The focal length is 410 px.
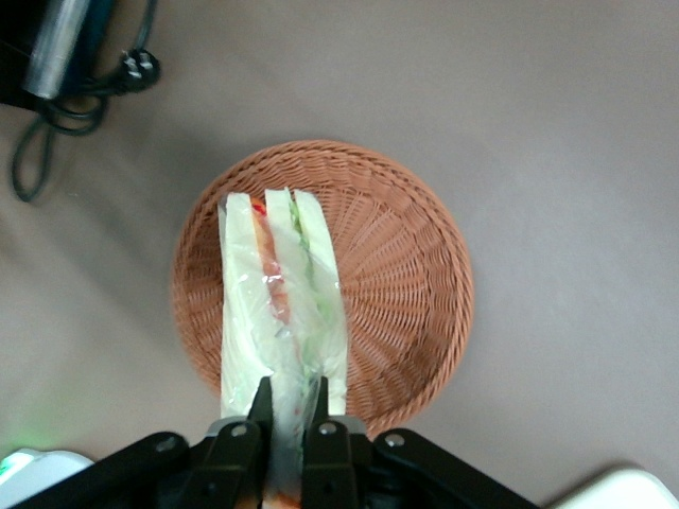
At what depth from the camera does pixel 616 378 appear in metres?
0.41

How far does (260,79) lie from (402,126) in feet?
0.50

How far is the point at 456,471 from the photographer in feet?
0.32

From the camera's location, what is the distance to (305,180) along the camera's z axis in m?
0.41

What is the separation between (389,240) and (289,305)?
0.895ft

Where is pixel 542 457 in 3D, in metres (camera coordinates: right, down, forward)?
(0.215, 0.212, 0.438)

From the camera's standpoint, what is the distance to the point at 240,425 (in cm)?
11.7

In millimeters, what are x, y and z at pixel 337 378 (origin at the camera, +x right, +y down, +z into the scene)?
(-2, 43, 148)

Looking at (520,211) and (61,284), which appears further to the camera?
(61,284)

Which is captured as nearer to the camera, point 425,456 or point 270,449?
point 425,456

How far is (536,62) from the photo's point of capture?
0.38m

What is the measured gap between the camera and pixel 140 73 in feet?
1.36

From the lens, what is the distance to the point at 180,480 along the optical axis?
0.335 ft

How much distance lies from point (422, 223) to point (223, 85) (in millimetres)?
251

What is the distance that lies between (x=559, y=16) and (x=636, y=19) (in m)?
0.06

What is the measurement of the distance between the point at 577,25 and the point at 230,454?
44.6 cm

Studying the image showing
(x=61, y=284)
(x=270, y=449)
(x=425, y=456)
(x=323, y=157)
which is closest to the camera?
(x=425, y=456)

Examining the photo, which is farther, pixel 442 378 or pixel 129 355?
pixel 129 355

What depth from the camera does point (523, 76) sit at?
384 mm

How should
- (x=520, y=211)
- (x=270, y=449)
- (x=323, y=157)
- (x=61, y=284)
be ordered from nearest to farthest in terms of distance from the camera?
1. (x=270, y=449)
2. (x=323, y=157)
3. (x=520, y=211)
4. (x=61, y=284)

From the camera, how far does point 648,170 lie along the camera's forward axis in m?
0.38

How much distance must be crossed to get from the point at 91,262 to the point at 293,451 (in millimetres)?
457

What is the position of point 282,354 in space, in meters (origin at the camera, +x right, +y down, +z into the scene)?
(-0.021, 0.033, 0.143)
